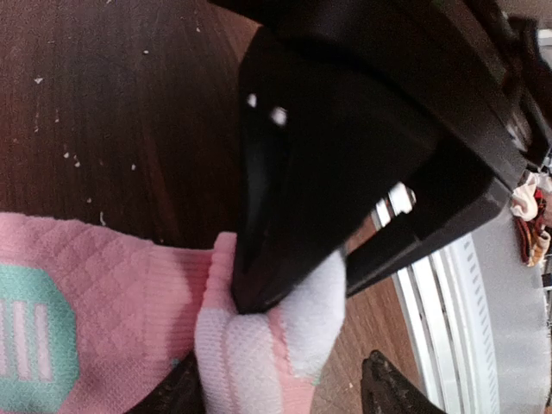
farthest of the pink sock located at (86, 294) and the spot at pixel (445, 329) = The spot at pixel (445, 329)
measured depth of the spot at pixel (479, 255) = 239 millimeters
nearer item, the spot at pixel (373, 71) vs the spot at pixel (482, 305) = The spot at pixel (373, 71)
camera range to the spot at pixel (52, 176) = 82 millimeters
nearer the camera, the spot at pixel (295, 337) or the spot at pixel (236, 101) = The spot at pixel (295, 337)
